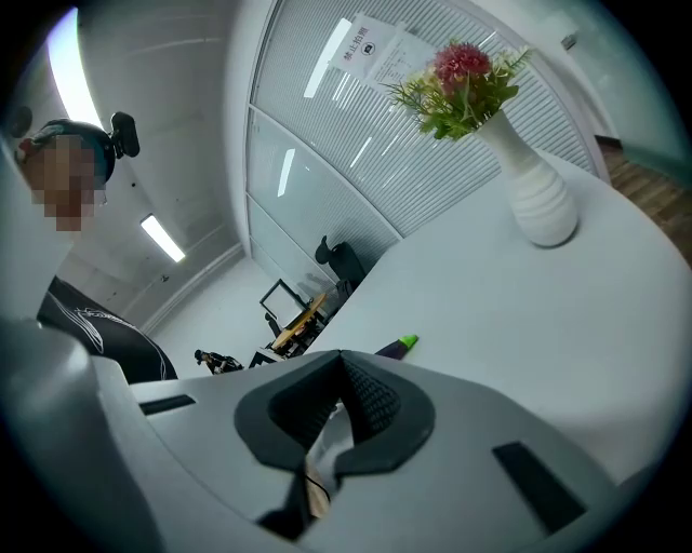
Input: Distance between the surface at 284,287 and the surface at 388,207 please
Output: 4.4 feet
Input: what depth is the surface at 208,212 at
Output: 9.7 feet
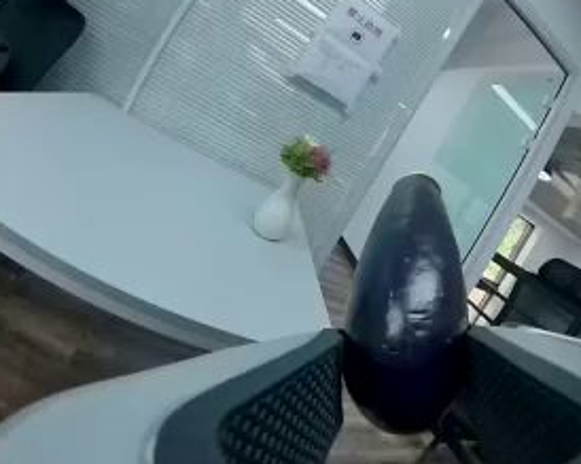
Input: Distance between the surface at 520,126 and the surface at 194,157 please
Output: 6.4 feet
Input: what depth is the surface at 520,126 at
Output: 5.4 feet
